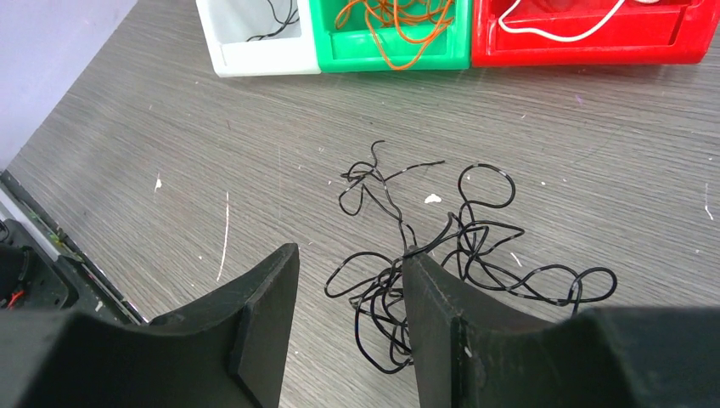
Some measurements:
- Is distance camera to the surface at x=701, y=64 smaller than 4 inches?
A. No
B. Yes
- A. No
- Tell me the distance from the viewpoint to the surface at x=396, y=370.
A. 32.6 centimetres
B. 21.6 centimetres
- B. 21.6 centimetres
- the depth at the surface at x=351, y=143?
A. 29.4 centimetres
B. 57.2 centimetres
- A. 29.4 centimetres
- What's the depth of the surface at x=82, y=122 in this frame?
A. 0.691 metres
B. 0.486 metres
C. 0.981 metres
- B. 0.486 metres
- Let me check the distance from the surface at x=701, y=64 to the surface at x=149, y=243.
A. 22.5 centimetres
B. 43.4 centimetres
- B. 43.4 centimetres
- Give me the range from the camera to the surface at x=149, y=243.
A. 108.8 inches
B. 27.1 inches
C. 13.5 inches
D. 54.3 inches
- C. 13.5 inches
